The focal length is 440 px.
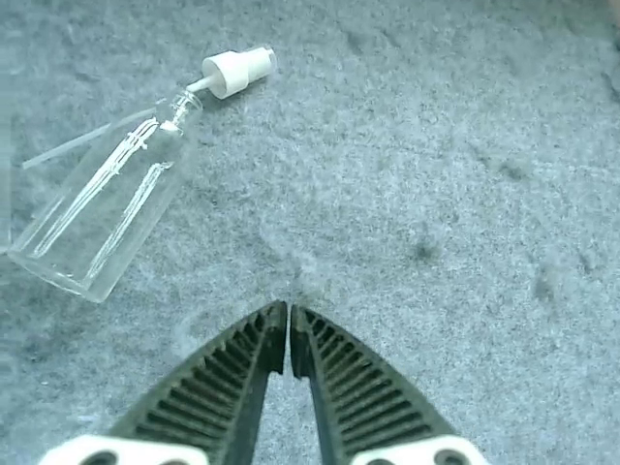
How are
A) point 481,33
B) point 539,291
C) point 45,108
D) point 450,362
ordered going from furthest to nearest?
point 481,33 → point 539,291 → point 450,362 → point 45,108

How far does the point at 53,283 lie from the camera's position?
20.1cm

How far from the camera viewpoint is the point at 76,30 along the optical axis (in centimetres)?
24.0

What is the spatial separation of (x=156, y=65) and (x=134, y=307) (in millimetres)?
138

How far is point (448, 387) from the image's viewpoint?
0.258 metres

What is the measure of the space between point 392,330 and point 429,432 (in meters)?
0.177

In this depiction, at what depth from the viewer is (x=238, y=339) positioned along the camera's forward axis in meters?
0.110

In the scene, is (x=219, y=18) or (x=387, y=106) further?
(x=387, y=106)

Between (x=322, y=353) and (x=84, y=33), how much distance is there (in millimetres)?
234

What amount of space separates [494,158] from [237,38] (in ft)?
0.658

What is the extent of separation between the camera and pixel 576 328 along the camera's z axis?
30.6cm

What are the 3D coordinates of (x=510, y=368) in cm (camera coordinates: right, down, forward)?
(11.9, 8.6, 27.7)

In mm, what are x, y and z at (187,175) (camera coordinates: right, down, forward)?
(-73, -31, 238)

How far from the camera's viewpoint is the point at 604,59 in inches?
16.65

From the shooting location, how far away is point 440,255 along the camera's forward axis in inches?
11.12

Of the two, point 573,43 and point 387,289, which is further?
point 573,43

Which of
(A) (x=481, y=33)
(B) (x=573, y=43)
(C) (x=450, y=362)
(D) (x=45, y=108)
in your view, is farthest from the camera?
(B) (x=573, y=43)

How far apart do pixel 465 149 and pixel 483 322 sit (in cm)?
12.4

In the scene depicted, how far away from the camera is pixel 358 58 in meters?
0.309

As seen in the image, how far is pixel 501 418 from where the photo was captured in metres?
0.264

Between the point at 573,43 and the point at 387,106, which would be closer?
the point at 387,106

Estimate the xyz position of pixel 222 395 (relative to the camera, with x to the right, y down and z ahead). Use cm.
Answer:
(-2.0, 3.3, 8.9)

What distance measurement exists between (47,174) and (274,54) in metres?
0.152
